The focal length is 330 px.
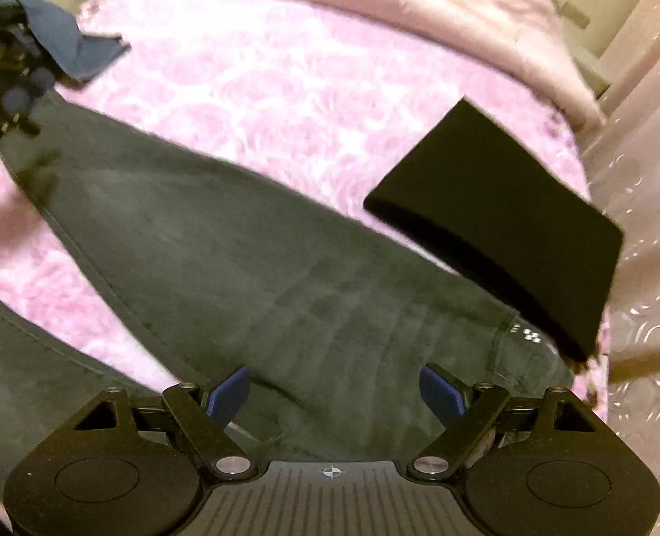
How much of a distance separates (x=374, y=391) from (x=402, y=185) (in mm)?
218

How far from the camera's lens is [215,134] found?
389mm

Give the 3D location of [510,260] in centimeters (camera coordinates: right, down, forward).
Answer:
(18.9, -1.0, 32.0)

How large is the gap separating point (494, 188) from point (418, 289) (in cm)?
16.6

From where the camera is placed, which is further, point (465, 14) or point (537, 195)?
point (465, 14)

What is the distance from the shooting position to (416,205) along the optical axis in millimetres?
345

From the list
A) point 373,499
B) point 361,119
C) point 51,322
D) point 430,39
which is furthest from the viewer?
point 430,39

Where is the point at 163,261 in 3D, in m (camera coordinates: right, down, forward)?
(-0.162, -0.008, 0.303)

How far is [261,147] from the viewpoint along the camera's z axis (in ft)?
1.28

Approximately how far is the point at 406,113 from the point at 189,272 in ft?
1.23

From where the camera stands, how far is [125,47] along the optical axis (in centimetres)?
45.0

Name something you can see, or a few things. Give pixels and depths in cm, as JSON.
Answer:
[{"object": "folded black garment", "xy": [504, 233], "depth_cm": 33.4}]

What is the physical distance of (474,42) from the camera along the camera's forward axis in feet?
1.84

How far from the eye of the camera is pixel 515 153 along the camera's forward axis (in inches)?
15.57

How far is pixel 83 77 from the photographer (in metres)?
0.40

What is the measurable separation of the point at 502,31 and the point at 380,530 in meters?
0.85

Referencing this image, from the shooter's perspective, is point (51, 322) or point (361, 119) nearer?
point (51, 322)

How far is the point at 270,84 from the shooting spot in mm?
447
